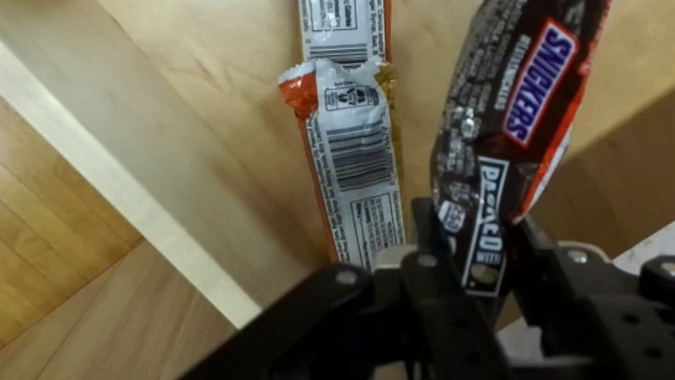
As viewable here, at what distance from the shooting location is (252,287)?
216 mm

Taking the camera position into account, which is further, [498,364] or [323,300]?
[323,300]

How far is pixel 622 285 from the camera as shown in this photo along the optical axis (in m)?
0.115

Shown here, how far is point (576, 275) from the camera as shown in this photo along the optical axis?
0.117m

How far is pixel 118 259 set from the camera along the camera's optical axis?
3.629 feet

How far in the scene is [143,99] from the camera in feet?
0.781

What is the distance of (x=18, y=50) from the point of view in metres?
0.183

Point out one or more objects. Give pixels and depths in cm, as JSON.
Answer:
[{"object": "bars", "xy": [355, 166], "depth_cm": 23.5}, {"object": "Snickers", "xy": [526, 87], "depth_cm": 12.7}]

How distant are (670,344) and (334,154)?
16.0 centimetres

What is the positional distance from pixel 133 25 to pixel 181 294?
1.221ft

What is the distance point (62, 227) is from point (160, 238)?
98.9cm

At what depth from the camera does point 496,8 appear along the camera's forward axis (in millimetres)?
130

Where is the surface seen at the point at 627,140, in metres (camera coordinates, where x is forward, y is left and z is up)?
(0.280, -0.148, 0.025)

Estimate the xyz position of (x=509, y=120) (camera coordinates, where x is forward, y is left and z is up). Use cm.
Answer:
(13.0, -4.0, 1.6)

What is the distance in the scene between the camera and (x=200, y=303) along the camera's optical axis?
52.1 centimetres

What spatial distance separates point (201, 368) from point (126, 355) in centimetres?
49.8

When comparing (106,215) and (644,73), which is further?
(106,215)

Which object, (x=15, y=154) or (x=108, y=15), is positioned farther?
(x=15, y=154)
